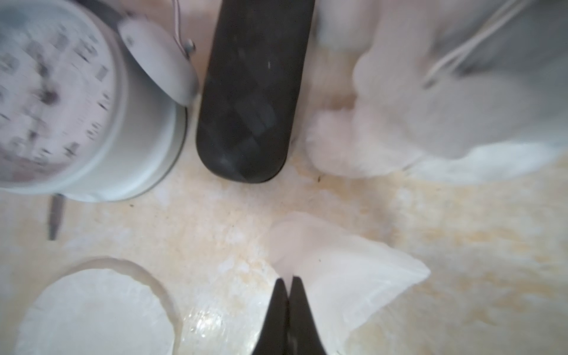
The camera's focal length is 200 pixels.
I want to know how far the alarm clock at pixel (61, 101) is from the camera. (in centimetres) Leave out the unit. 11.4
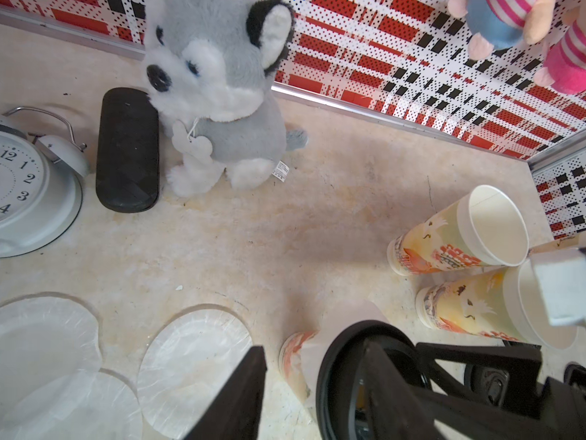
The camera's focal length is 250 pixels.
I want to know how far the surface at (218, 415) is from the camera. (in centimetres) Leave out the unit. 6.4
